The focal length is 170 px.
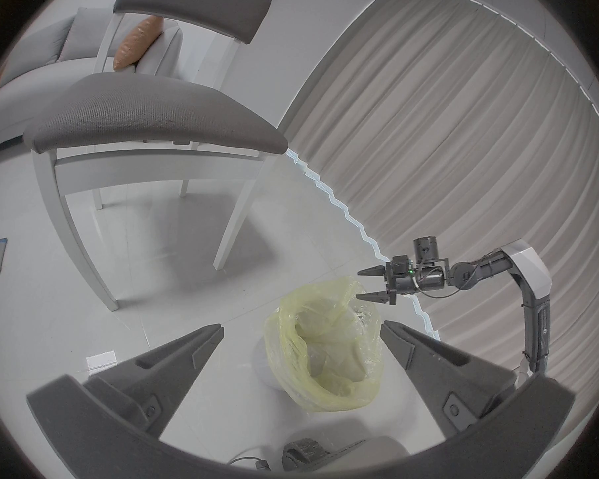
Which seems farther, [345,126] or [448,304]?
[345,126]

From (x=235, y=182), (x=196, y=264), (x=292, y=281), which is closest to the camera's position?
(x=196, y=264)

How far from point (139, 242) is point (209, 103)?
18.17 inches

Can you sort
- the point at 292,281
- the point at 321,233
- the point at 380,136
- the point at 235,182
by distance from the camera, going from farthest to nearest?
1. the point at 380,136
2. the point at 321,233
3. the point at 235,182
4. the point at 292,281

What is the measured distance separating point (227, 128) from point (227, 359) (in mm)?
503

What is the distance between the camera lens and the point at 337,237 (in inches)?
44.72

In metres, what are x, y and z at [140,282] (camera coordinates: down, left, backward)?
(0.117, 0.435, -0.353)

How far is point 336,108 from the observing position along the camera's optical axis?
137.4 centimetres

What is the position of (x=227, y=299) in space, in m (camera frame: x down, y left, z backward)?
(0.183, 0.219, -0.480)

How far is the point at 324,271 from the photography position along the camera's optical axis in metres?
0.825

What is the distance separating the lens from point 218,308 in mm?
447

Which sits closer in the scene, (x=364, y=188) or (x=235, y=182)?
(x=235, y=182)

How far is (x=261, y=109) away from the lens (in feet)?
5.192

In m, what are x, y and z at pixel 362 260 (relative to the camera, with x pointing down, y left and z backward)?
(0.144, -0.430, -1.130)

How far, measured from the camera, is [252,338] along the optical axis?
0.445m

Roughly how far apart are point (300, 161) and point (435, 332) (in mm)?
2061

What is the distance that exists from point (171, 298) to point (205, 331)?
1.457ft

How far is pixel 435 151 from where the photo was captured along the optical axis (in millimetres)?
999

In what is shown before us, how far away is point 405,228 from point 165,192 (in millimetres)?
1518

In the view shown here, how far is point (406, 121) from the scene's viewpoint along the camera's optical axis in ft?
3.424

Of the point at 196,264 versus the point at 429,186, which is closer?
the point at 196,264

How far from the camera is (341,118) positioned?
55.14 inches

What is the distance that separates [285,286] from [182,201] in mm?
542
